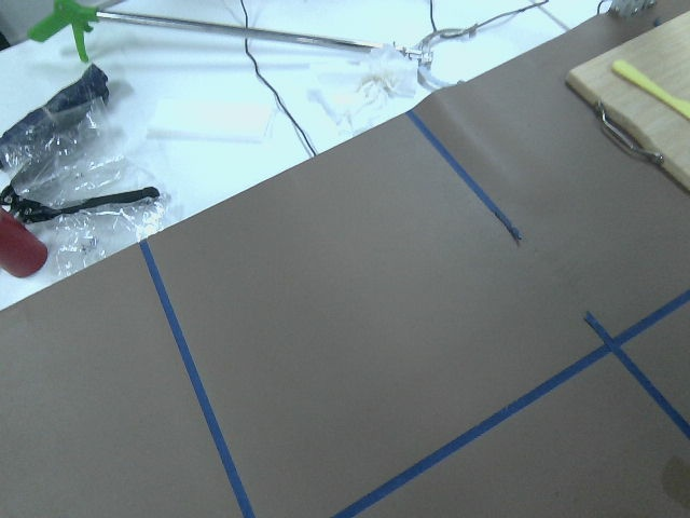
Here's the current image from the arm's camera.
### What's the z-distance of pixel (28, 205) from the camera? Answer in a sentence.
From the viewpoint of this photo, pixel (28, 205) is 75.2 centimetres away.

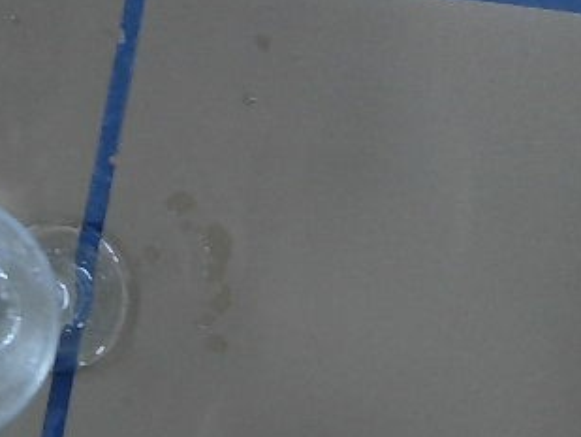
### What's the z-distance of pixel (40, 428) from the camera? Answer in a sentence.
From the viewpoint of this photo, pixel (40, 428) is 39.7 centimetres away.

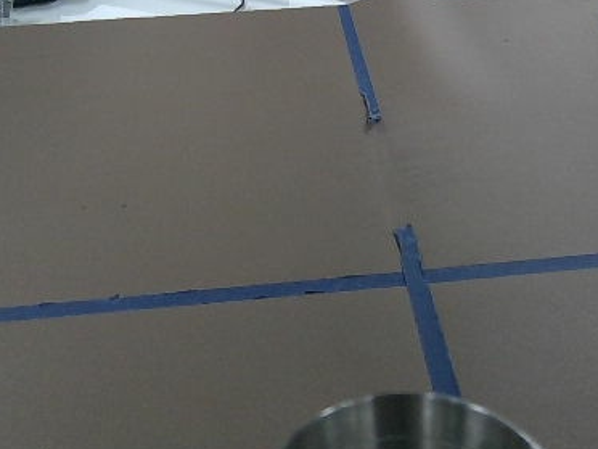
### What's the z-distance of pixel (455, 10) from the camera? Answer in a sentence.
From the viewpoint of this photo, pixel (455, 10) is 63.7 centimetres away.

